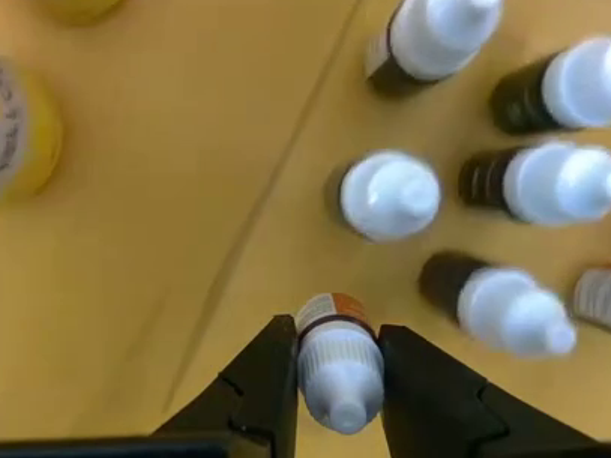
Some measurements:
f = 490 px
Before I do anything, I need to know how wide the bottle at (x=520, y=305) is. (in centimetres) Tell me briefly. Around 1.7 cm across.
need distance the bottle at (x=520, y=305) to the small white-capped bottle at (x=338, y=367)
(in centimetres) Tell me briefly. 3.8 cm
